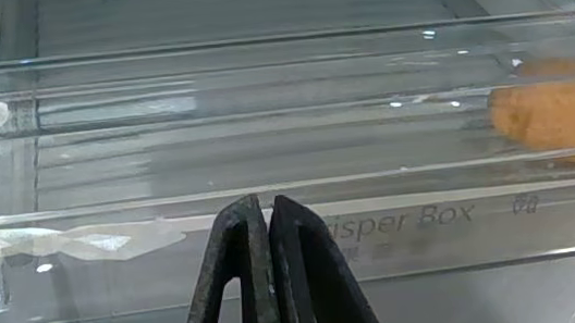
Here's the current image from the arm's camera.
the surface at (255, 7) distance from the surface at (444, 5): 162 millimeters.
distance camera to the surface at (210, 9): 625 millimeters.
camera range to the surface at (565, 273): 675 millimeters.
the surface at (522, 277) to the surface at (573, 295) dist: 77 millimeters.
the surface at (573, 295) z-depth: 701 millimeters.
